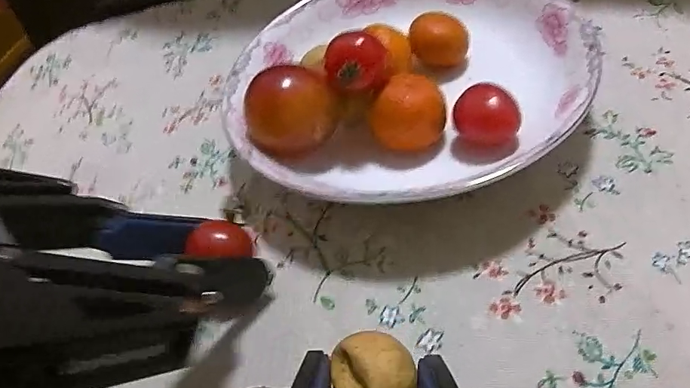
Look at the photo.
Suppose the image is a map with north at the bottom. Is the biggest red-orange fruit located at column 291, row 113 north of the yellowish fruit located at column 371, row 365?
No.
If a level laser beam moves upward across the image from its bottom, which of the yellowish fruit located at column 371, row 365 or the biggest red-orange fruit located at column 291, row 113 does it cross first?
The yellowish fruit.
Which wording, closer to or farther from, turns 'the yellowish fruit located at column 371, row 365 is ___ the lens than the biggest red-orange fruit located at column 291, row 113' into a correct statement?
Closer to.
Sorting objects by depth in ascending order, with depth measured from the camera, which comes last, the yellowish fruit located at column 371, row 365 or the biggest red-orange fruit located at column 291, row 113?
The biggest red-orange fruit.
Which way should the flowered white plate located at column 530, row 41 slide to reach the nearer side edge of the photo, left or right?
Right.
